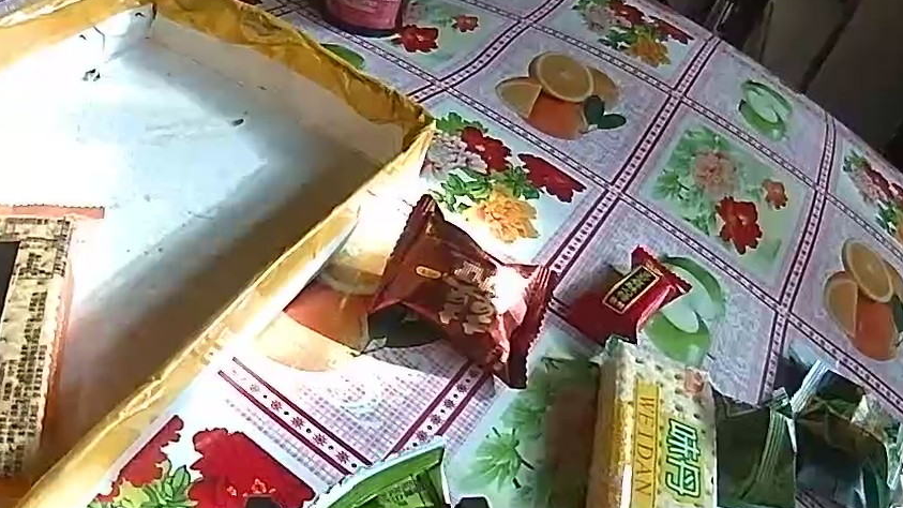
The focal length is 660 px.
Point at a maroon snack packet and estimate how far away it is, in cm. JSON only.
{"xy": [490, 308], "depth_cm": 22.8}
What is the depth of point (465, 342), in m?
0.235
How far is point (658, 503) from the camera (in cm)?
20.1
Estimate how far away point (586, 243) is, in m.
0.308
